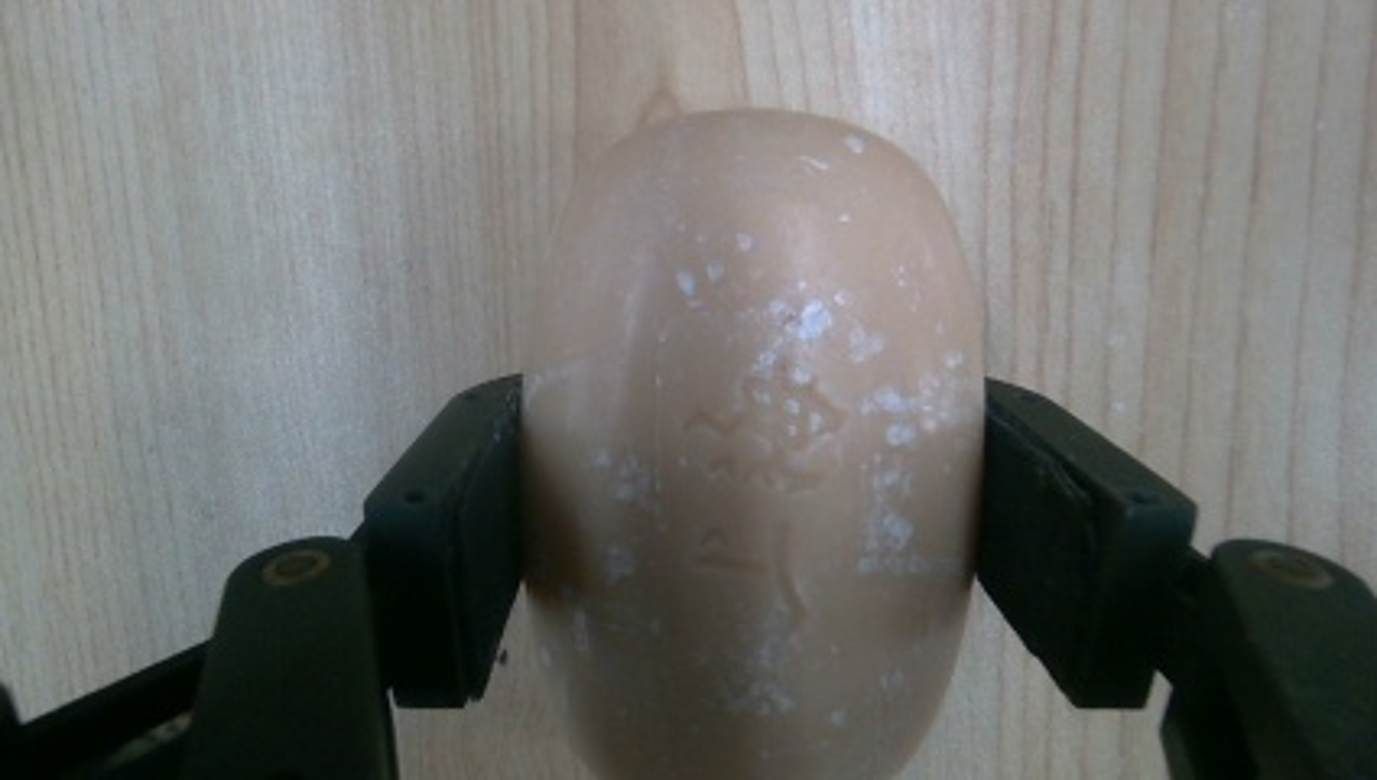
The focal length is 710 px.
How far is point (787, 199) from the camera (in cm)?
6.9
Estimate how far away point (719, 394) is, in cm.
6.5
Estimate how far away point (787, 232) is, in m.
0.067
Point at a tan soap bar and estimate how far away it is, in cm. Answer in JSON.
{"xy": [751, 420], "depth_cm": 6.5}
